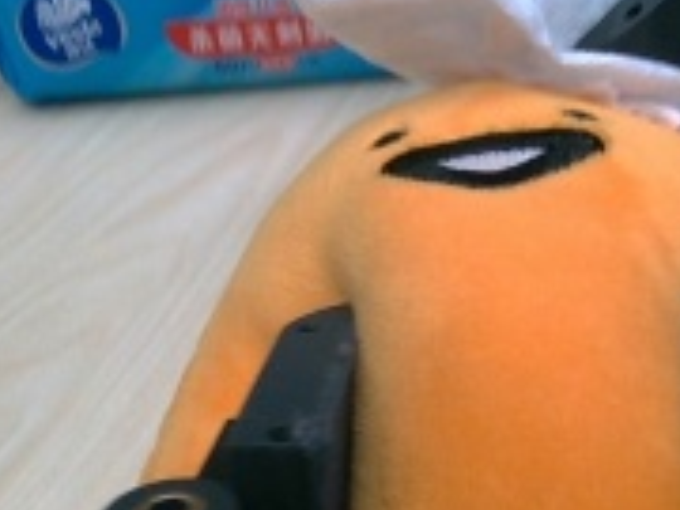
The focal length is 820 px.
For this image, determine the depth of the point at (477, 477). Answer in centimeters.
It's 8 cm away.

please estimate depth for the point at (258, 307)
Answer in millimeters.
That's 115 mm.

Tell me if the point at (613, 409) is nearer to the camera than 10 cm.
yes

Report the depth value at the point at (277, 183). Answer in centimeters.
Depth: 26 cm.

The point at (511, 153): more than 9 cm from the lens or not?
yes

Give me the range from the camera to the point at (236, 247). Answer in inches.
10 in.

